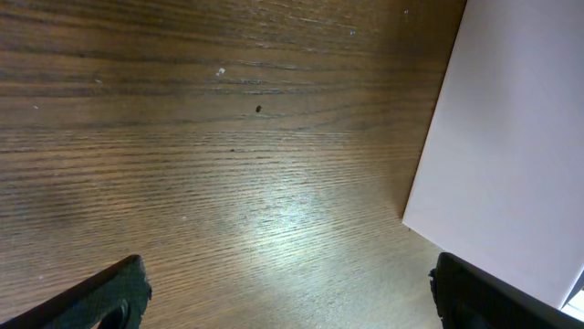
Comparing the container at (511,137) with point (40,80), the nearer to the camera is point (40,80).
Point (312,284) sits 19 cm from the camera.
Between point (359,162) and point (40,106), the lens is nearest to point (40,106).
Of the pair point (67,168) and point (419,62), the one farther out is point (419,62).
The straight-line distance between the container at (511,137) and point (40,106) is 20 cm.
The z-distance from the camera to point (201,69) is 10 cm.
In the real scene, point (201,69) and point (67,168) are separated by 5 cm, point to point.
